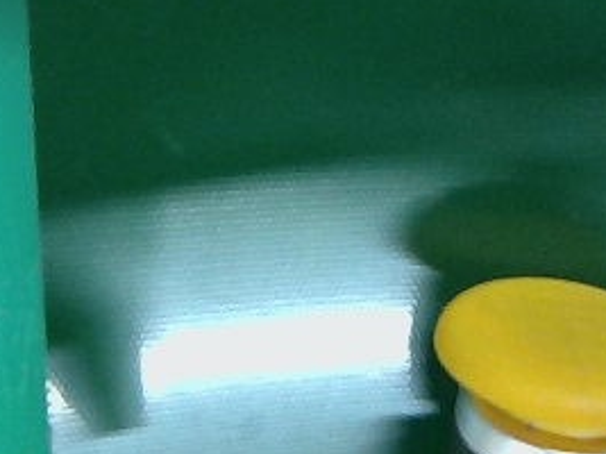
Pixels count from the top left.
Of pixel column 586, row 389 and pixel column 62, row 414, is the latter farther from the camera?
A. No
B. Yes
B

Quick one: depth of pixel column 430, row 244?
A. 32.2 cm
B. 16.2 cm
B

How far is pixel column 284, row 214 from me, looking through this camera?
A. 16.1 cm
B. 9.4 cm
A

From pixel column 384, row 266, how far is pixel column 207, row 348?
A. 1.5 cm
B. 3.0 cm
B

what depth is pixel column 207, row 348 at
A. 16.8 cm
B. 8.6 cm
A

